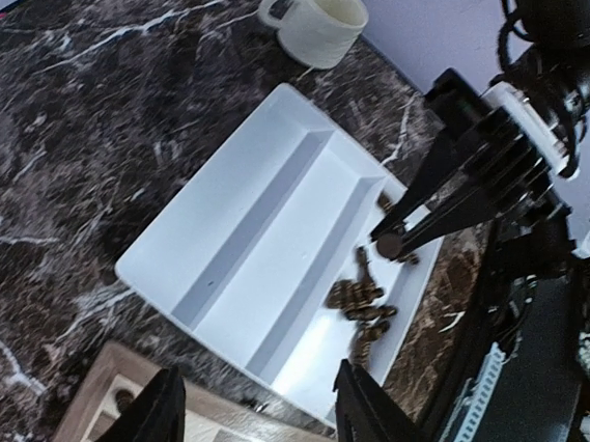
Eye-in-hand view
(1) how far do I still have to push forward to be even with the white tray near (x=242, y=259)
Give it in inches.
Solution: 8.5
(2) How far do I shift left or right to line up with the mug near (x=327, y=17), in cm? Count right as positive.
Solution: +8.3
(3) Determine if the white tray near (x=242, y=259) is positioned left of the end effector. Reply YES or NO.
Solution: YES
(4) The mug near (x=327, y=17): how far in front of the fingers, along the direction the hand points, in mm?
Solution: 370
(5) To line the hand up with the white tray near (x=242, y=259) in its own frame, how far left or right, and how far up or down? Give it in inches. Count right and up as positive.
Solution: (-0.5, -4.1)
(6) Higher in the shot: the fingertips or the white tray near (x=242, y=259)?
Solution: the white tray near (x=242, y=259)
